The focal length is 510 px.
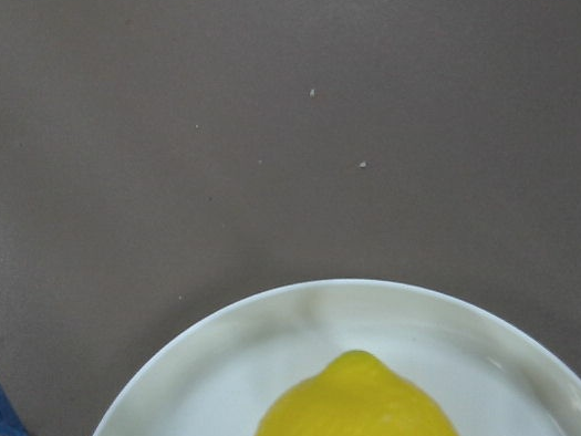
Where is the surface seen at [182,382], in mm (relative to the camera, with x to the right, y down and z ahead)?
(-35, 54, 168)

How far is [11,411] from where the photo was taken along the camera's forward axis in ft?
0.61

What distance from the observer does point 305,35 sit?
0.19m

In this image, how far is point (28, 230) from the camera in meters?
0.20

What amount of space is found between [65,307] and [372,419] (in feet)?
0.40

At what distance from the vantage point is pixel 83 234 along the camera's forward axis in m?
0.19

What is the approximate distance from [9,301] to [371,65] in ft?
0.52

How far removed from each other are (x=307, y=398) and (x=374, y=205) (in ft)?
0.24

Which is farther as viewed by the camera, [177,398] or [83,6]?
[83,6]

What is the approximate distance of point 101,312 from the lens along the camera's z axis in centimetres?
18.7

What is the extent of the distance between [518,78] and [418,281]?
80 millimetres

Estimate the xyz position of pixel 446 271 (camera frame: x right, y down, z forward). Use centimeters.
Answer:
(5.3, 1.8, 17.3)

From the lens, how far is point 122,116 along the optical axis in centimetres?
19.7

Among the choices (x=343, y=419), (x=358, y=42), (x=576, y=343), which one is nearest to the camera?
(x=343, y=419)

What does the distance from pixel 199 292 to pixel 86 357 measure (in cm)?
4.7

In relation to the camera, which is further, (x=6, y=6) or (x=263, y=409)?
(x=6, y=6)

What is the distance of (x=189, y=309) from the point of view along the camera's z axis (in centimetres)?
18.3

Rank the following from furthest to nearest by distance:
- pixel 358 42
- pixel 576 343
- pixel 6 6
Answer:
pixel 6 6, pixel 358 42, pixel 576 343

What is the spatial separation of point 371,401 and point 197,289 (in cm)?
8.0

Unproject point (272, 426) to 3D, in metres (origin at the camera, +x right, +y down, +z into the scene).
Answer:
(-0.005, 0.055, 0.135)

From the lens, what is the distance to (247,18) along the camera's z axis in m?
0.20

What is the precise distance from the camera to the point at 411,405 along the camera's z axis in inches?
5.14
